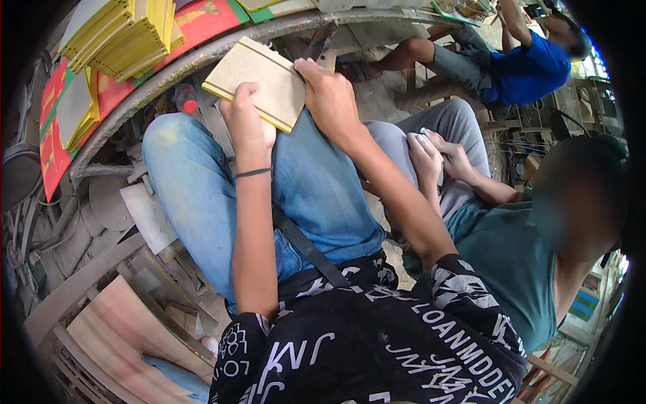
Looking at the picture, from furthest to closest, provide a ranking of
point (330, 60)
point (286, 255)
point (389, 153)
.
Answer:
point (330, 60), point (389, 153), point (286, 255)

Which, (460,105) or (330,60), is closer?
(460,105)

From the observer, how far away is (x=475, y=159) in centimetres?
49.9

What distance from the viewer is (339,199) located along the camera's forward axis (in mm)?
323

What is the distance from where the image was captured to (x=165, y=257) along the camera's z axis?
0.541 m

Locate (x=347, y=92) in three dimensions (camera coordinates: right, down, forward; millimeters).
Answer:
(37, -151, 240)

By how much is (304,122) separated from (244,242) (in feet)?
0.629

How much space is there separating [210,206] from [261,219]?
7.8 centimetres

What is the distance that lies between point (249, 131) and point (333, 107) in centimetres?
10.6

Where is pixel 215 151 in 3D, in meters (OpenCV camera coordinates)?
(-0.164, -0.089, 0.291)

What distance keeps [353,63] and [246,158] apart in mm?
992

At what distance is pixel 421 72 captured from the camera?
42.75 inches

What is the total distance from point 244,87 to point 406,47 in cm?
68.0

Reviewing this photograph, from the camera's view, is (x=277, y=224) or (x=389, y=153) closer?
(x=277, y=224)

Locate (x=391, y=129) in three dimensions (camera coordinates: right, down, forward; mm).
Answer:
(164, -177, 426)

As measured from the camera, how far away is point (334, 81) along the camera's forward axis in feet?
0.743

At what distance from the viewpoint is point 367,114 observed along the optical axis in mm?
985

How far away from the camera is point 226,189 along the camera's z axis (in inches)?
11.74

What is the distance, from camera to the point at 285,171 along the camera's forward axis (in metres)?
0.329

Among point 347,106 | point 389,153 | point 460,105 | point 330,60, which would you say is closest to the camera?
point 347,106

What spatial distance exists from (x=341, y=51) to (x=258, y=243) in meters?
0.697

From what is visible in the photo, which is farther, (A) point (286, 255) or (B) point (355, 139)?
(A) point (286, 255)

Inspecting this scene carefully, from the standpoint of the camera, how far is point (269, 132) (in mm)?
257
